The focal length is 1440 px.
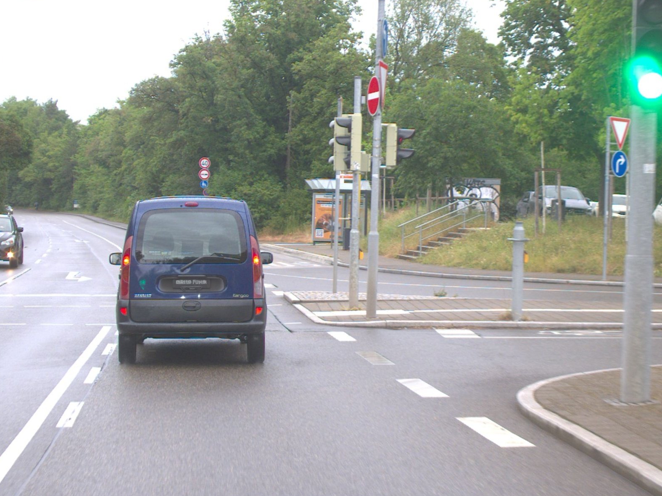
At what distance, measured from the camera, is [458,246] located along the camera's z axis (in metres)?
43.4

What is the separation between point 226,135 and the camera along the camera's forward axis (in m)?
79.7

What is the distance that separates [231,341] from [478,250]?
26.6 meters

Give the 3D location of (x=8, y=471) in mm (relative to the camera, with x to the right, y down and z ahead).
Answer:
(-1983, 1363, 8820)

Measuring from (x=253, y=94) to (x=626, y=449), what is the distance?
6719 centimetres

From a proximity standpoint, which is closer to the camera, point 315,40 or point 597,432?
point 597,432

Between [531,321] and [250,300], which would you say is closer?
[250,300]

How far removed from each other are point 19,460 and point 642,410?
15.4 feet

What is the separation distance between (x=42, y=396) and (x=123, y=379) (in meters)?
1.48

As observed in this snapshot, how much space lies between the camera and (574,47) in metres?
50.0

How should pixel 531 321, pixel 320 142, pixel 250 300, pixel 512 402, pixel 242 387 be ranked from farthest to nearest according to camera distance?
pixel 320 142 → pixel 531 321 → pixel 250 300 → pixel 242 387 → pixel 512 402

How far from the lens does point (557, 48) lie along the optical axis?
52314mm

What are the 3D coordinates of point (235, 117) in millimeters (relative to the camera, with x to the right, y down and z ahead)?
(-5243, -7110, 78745)

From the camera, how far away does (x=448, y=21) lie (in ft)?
257

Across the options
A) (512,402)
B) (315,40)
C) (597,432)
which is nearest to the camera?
(597,432)

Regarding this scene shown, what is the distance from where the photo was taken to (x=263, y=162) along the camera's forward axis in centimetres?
7604

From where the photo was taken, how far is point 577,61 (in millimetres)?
48909

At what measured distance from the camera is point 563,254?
121ft

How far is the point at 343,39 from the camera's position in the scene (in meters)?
71.6

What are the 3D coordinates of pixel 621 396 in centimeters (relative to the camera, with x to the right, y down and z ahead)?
(238, 121, 1184)

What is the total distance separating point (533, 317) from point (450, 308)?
2.35 metres

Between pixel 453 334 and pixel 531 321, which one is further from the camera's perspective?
pixel 531 321

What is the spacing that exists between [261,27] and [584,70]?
1215 inches
